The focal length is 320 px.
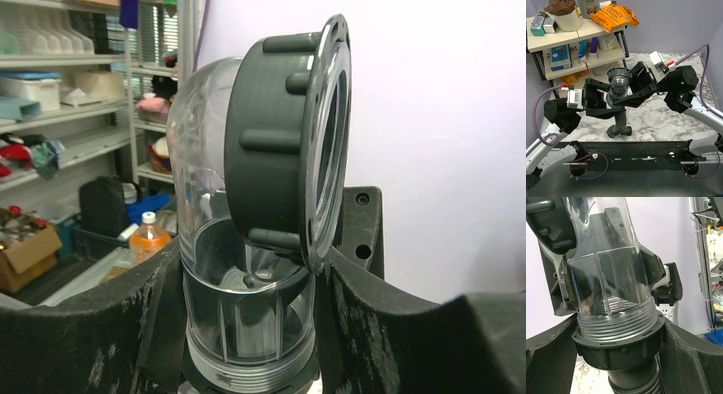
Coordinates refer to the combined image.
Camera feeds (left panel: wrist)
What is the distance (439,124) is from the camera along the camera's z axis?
0.558 m

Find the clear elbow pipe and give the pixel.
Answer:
(201, 147)

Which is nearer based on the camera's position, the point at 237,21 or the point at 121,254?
the point at 237,21

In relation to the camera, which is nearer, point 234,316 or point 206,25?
point 234,316

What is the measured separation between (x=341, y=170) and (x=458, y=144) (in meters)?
0.551

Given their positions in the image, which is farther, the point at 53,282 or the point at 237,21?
the point at 53,282

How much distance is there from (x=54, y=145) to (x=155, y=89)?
0.758 meters

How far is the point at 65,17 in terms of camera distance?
82.29 inches

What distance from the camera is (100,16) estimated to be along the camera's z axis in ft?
7.921

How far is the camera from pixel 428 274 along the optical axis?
660 millimetres

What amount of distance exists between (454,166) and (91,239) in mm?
2155

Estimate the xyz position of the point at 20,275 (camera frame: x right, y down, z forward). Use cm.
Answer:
(-135.2, 42.9, 176.4)

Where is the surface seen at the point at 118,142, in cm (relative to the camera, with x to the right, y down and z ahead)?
(-117.2, -44.9, 255.4)

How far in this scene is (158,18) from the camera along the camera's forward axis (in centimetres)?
236.0

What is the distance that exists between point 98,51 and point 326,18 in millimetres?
2478

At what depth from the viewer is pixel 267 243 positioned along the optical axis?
3.20 inches

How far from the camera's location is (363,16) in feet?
1.775

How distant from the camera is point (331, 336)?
98 millimetres
